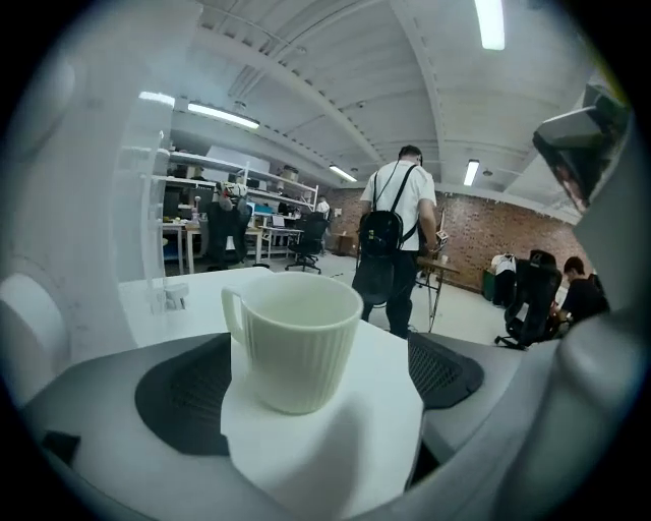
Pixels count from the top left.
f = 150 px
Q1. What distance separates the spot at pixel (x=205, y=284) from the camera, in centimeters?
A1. 27.3 centimeters

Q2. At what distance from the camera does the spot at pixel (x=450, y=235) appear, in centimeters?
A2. 335.2 centimeters

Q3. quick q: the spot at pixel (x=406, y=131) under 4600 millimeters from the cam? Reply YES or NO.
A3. YES

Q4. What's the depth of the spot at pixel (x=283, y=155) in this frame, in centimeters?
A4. 342.6 centimeters

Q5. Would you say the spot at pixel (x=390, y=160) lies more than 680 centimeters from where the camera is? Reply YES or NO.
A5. NO

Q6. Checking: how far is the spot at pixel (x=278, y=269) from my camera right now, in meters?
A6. 2.876 meters

